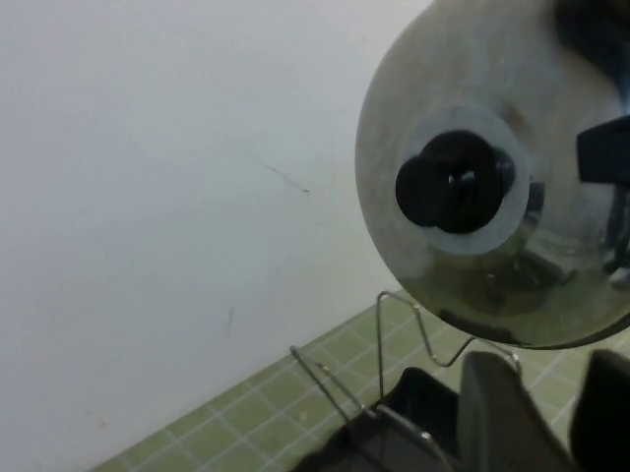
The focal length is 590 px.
Q: In terms of distance from the camera, by what margin does point column 416, row 365 exceed point column 143, row 157?
A: Point column 416, row 365 sits 0.215 metres further back.
Q: In terms of distance from the camera, by what margin does point column 403, row 455 exceed point column 32, row 280?
A: Point column 403, row 455 sits 0.107 metres further back.
Q: In terms of distance from the camera, by what margin does point column 342, row 142 exceed point column 131, row 190?
A: Point column 342, row 142 sits 0.139 metres further back.
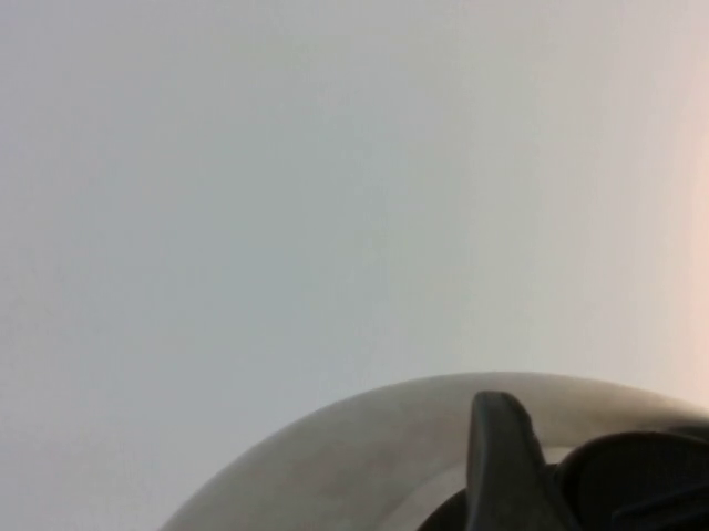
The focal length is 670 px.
Q: In terms of distance from the camera, by what margin does point column 178, row 439 exceed point column 533, row 502?
A: Point column 178, row 439 sits 0.319 metres further back.
Q: In terms of distance from the camera, by what margin does point column 191, row 479 exceed point column 495, row 406?
A: Point column 191, row 479 sits 0.296 metres further back.
Q: In terms of distance from the camera, by what margin does point column 290, row 379 exceed point column 496, row 405?
A: Point column 290, row 379 sits 0.291 metres further back.
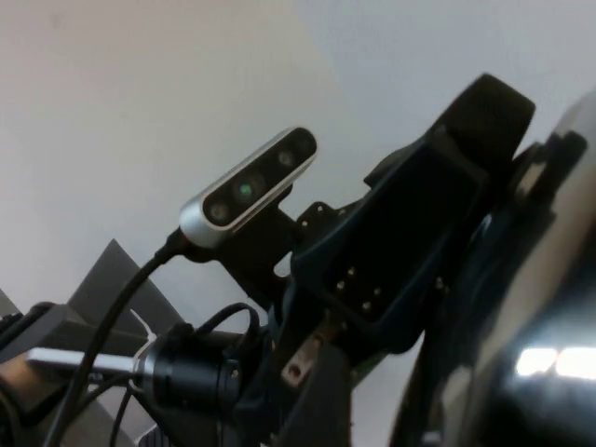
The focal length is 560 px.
Q: In terms of distance from the camera, by what margin does point column 250, row 220 exceed point column 507, row 156?
A: Point column 250, row 220 sits 0.055 metres further back.
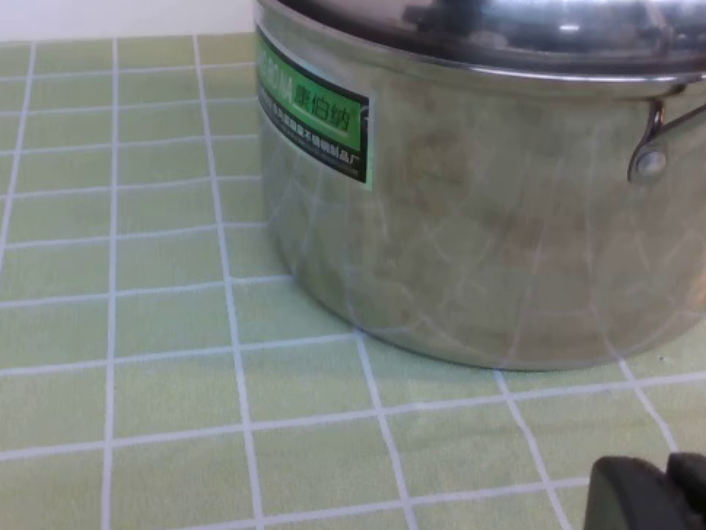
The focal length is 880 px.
Q: In terms of distance from the camera, by what margin does point column 26, row 221 exceed point column 57, row 494?
A: Point column 26, row 221 sits 0.128 metres further back.
